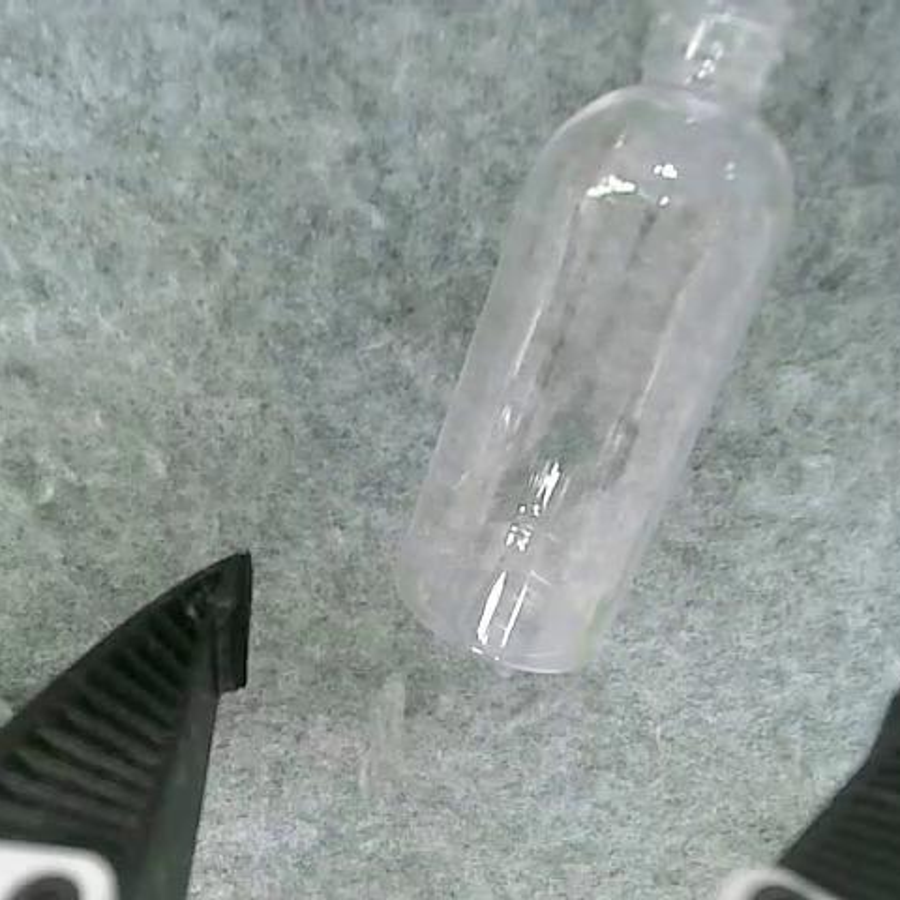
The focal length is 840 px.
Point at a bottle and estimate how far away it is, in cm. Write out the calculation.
Location: (653, 216)
Edge pixels: (496, 276), (728, 367)
Span in the image = sqrt((728 - 496)^2 + (367 - 276)^2) = 249 px
Physical span ≈ 5.3 cm
Depth = focal length * physical span / span in the image = 840 * 5.3 / 249 = 17.9 cm
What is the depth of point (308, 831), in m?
0.219
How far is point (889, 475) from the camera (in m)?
0.186
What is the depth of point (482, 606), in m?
0.194
